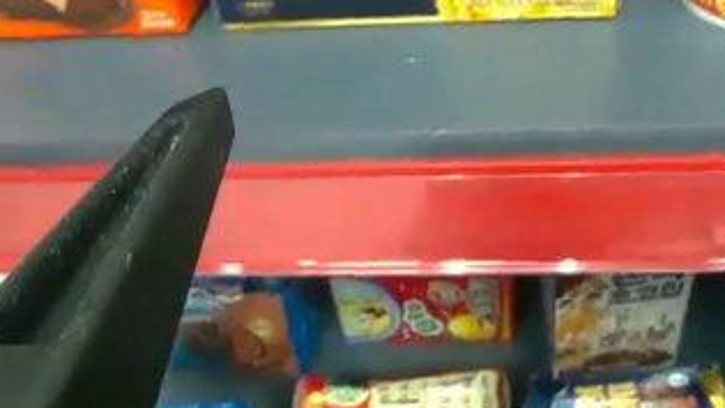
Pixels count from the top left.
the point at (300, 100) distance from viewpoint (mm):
281
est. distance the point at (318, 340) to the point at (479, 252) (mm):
448
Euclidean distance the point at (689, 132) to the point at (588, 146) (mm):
34
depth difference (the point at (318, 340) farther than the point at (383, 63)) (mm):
400
